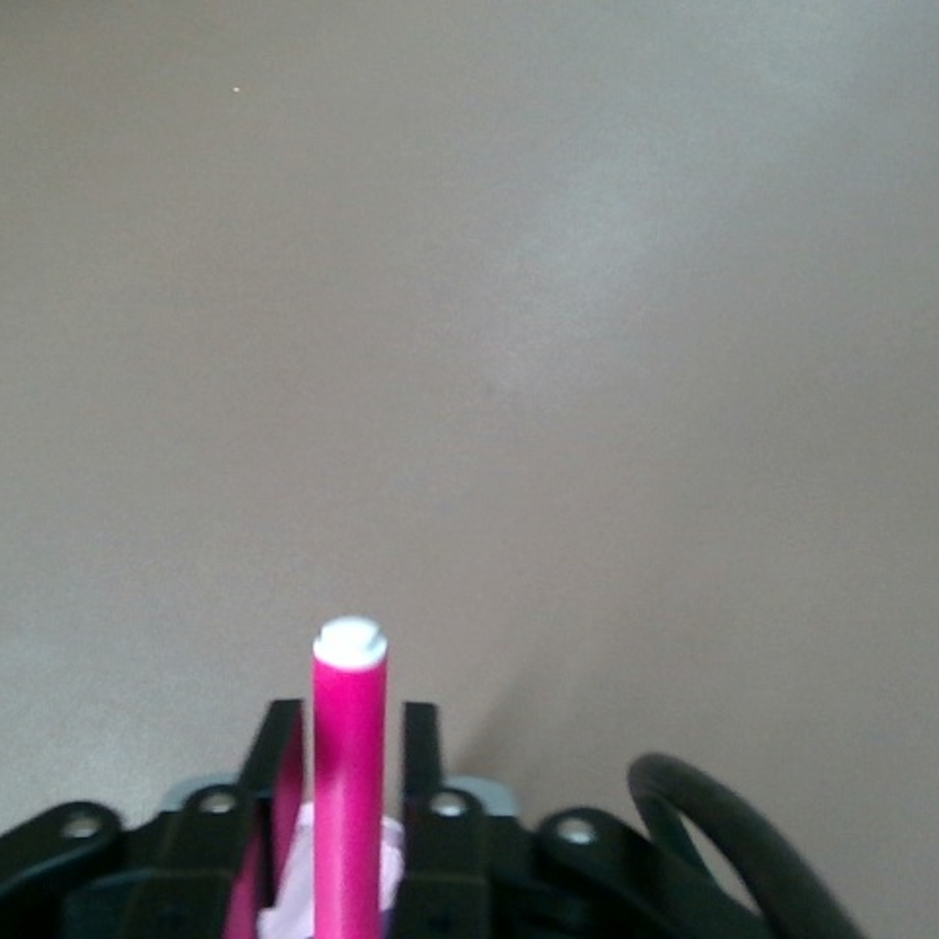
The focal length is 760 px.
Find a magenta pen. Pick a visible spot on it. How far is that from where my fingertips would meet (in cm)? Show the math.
Where the fingertips would meet: at (355, 748), depth ~ 16.4 cm
Magenta pen: at (347, 781), depth ~ 14.8 cm
Forward = object depth - fingertip depth = 14.8 - 16.4 = -1.6 cm
Right of the fingertips ~ -0.1 cm
Down from the fingertips ~ 0.1 cm
Total distance = sqrt(forward**2 + right**2 + down**2) = sqrt((-1.6)**2 + (-0.1)**2 + 0.1**2) = 1.6 cm
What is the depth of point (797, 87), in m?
0.462
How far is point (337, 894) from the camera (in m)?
0.156
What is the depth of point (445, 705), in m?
0.299
